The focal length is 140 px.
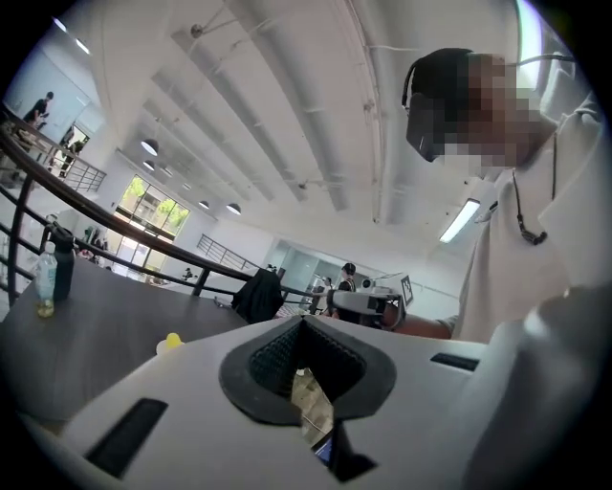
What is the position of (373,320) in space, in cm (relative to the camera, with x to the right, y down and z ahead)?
(12.1, 13.6, 23.1)

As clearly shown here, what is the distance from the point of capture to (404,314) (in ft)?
0.755

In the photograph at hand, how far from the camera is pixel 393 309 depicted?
0.776 feet

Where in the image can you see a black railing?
[115,226]

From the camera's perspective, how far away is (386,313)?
0.234 metres

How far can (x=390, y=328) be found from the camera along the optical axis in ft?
0.740

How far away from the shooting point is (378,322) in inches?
9.10

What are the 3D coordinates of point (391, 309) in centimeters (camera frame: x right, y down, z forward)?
(16.1, 12.2, 23.6)

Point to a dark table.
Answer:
[85, 329]

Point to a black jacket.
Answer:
(259, 296)

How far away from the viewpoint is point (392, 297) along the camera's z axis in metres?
0.241

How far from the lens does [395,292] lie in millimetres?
245

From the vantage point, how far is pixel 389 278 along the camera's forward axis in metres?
0.262
